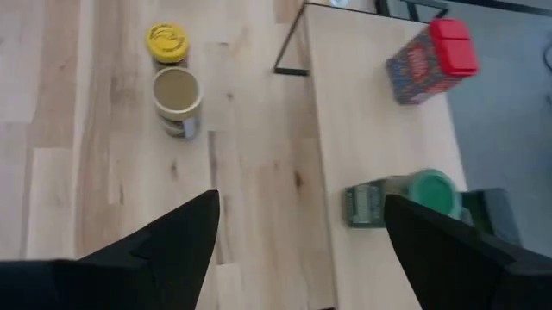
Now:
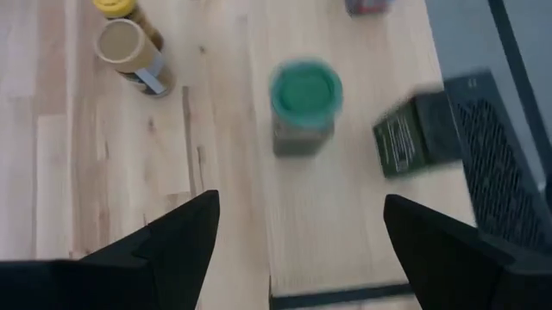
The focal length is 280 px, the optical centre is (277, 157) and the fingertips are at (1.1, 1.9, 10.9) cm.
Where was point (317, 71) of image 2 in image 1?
[434, 178]
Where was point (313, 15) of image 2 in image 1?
[367, 98]
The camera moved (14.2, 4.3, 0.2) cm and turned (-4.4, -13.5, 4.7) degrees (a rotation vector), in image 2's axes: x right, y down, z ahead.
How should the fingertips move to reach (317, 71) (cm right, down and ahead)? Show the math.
Match in image 1: (434, 178)
Lens distortion: small
Corrected for the turn = (434, 178) rotated by (4.4, 13.5, -4.7) degrees = (536, 140)
Shift in x = 536 - 317 = 219 px
Pixels from centre = 536 - 277 = 259 px
Depth = (focal length * move right - pixels from centre * move ahead) / shift = (280 * 14.2 - 259 * 0.2) / 219 = (3976 - 51.8) / 219 = 3924.2 / 219 = 17.9 cm
Right of the camera = (x - centre x) * depth / focal length = (317 - 277) * 17.9 / 280 = 2.6 cm
Down from the camera = (y - centre y) * depth / focal length = (71 - 157) * 17.9 / 280 = -5.5 cm
Offset = (right, down, depth) - fingertips = (2.6, -5.5, 17.9) - (1.1, 1.9, 10.9) = (1.5, -7.4, 7.0) cm
Between the fingers? no
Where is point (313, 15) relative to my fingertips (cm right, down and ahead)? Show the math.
Match in image 1: (367, 98)
Lens distortion: small
Corrected for the turn = (367, 98) rotated by (4.4, 13.5, -4.7) degrees = (443, 56)
Shift in x = 443 - 313 = 130 px
Pixels from centre = 443 - 277 = 166 px
Depth = (focal length * move right - pixels from centre * move ahead) / shift = (280 * 14.2 - 166 * 0.2) / 130 = (3976 - 33.2) / 130 = 3942.8 / 130 = 30.3 cm
Right of the camera = (x - centre x) * depth / focal length = (313 - 277) * 30.3 / 280 = 3.9 cm
Down from the camera = (y - centre y) * depth / focal length = (15 - 157) * 30.3 / 280 = -15.4 cm
Offset = (right, down, depth) - fingertips = (3.9, -15.4, 30.3) - (1.1, 1.9, 10.9) = (2.8, -17.3, 19.4) cm
Between the fingers? no
